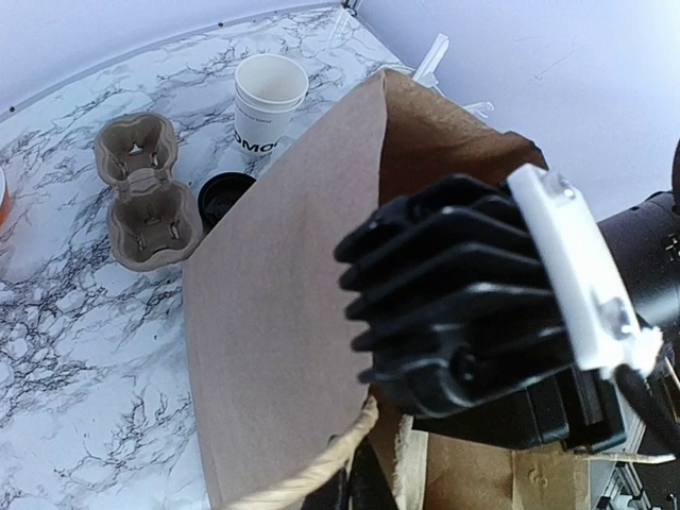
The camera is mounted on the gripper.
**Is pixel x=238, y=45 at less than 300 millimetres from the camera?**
No

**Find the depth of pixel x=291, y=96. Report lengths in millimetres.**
~384 millimetres

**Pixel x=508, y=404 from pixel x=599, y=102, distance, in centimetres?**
~64.2 centimetres

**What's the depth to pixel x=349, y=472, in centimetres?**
~7.3 centimetres

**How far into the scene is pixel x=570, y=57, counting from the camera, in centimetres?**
~48.1 centimetres

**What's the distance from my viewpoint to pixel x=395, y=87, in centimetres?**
~10.4 centimetres

